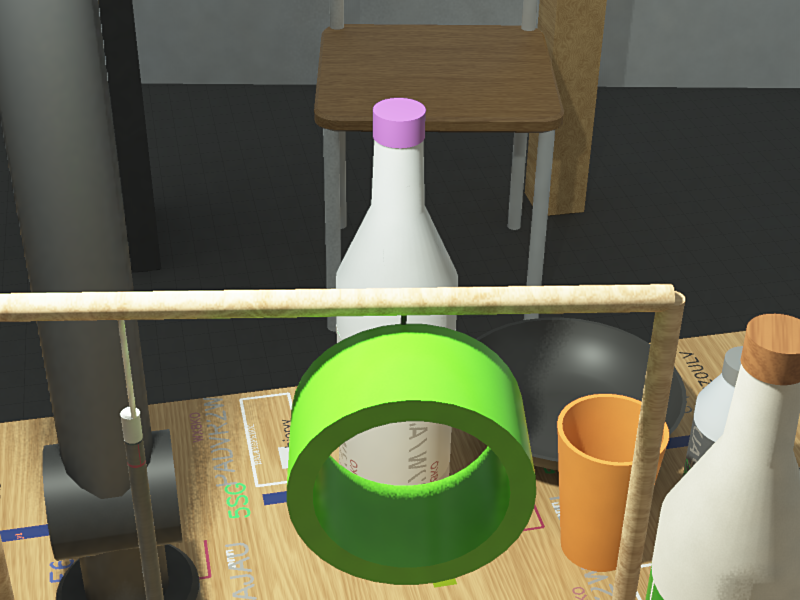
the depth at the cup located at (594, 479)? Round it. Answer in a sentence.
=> It's roughly 80cm from the lens.
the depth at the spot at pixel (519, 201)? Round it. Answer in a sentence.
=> It's roughly 279cm from the lens.
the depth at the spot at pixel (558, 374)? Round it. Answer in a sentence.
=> It's roughly 102cm from the lens.
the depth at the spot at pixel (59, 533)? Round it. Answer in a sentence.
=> It's roughly 72cm from the lens.
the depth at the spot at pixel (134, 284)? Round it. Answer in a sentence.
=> It's roughly 264cm from the lens.
